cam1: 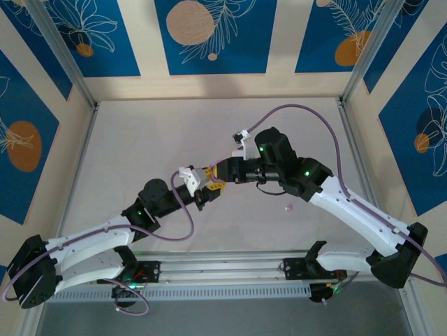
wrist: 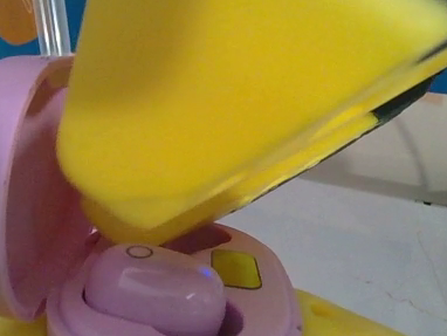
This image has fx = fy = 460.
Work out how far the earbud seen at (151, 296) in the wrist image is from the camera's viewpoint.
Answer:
2.5 inches
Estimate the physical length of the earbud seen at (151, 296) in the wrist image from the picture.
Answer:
0.8 inches
